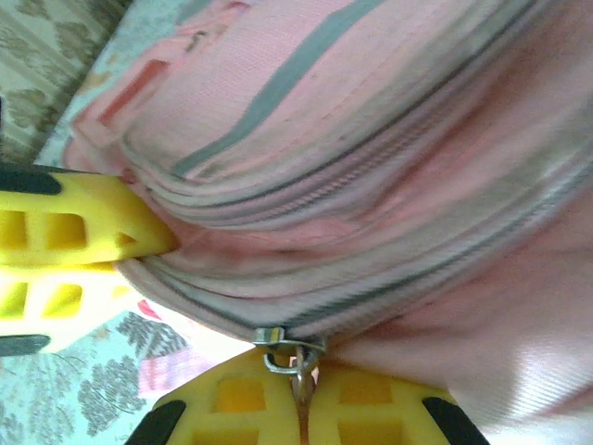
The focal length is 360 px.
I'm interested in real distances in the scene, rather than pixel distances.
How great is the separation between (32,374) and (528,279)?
15.93 inches

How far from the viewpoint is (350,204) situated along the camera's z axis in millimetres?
80

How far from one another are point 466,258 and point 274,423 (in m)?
0.044

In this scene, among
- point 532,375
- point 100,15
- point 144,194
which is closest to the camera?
point 532,375

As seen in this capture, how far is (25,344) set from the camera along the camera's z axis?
3.95 inches

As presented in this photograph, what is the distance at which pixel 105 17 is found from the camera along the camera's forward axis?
64.2cm

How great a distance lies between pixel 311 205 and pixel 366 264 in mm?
19

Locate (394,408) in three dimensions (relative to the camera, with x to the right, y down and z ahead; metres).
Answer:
(0.016, 0.032, 0.061)

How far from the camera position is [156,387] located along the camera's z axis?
25.4 cm

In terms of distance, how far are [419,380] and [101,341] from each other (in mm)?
310

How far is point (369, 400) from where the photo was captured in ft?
0.214

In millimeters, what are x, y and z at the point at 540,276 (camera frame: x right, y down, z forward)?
(45, 10, 66)

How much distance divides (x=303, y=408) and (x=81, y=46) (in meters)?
0.747

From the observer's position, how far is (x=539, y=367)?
0.062m

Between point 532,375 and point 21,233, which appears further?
point 21,233

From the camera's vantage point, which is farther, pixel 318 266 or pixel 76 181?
pixel 76 181

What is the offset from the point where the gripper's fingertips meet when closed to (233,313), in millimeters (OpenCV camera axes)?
(-16, -15, -13)

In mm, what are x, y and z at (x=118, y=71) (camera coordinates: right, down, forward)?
(-262, -217, 517)

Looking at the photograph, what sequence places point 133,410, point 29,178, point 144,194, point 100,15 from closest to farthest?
point 29,178 < point 144,194 < point 133,410 < point 100,15

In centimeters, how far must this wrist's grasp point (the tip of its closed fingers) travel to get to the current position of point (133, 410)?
22.6

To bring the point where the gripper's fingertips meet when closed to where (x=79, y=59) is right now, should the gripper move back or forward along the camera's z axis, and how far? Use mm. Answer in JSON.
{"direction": "forward", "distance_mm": 522}

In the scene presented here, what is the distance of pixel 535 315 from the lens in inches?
2.53

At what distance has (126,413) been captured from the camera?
0.259 metres

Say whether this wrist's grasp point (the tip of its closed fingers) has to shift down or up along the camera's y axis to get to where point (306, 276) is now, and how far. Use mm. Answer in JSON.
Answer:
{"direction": "up", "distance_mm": 24}

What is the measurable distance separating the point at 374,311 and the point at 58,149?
56.4 centimetres

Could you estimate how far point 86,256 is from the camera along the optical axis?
10.3 centimetres

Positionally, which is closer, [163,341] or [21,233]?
[21,233]
